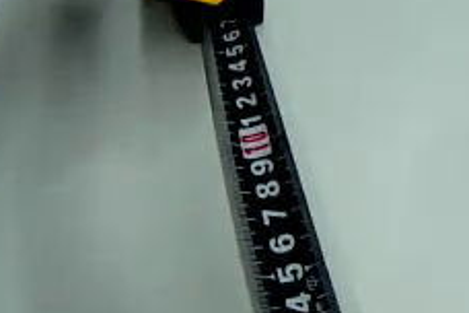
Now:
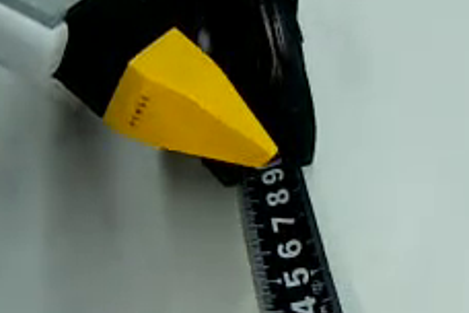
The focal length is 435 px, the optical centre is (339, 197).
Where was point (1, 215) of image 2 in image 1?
[1, 96]
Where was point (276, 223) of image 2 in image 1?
[229, 52]
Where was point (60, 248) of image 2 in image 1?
[53, 107]
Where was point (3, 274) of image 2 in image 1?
out of view
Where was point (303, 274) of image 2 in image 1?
[247, 82]
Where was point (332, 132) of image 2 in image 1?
[280, 5]
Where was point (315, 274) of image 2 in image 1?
[256, 82]
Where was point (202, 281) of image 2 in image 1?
[169, 110]
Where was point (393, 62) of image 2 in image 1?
out of view
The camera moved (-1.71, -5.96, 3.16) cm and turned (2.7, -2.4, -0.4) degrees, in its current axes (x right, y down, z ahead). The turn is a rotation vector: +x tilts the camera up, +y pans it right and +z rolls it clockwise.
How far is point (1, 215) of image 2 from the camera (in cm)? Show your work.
In image 1: (1, 96)
Lens distortion: too large to triangulate
Depth by eye ≈ 17.0 cm
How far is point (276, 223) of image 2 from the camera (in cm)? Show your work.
In image 1: (229, 52)
Lens distortion: too large to triangulate
Depth by eye ≈ 13.8 cm
